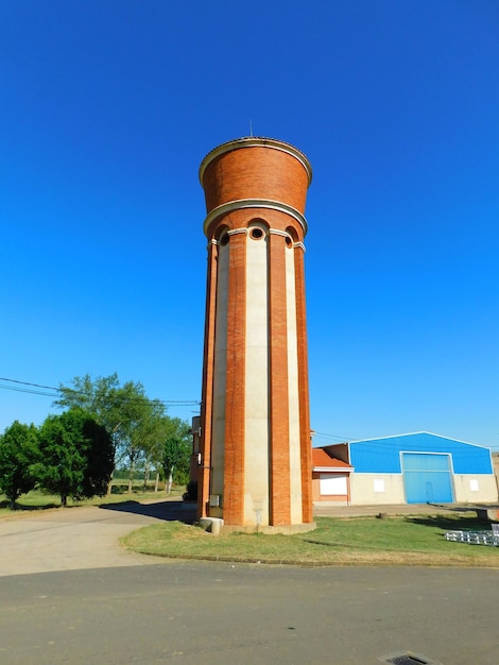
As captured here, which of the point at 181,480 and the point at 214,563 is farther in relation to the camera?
the point at 181,480

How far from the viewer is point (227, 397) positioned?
18.5 m

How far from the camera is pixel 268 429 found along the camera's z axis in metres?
18.2

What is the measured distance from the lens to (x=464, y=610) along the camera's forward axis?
6.84m

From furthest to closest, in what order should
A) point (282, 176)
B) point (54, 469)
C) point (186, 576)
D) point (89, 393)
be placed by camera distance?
1. point (89, 393)
2. point (54, 469)
3. point (282, 176)
4. point (186, 576)

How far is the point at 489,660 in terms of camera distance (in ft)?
16.0

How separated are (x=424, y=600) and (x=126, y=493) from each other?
5981 centimetres

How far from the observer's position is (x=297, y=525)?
17578 millimetres

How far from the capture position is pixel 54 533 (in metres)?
17.0

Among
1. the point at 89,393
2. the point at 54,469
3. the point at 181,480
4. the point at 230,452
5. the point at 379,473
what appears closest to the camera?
the point at 230,452

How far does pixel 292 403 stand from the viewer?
62.5ft

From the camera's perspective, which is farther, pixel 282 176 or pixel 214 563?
pixel 282 176

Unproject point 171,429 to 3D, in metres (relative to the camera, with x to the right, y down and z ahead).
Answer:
(-12.42, 15.47, 70.44)

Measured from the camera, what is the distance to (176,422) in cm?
7744

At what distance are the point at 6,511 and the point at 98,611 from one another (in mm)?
28174

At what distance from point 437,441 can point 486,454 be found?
5911mm

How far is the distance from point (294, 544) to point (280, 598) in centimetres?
757

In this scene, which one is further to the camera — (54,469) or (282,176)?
(54,469)

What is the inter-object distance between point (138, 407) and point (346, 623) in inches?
2111

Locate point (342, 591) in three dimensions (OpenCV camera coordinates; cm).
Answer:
(169, 470, 805)

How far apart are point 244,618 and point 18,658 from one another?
113 inches

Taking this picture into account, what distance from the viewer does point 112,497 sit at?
152 feet

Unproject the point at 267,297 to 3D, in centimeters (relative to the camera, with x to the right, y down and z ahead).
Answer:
(79, -155, 1983)
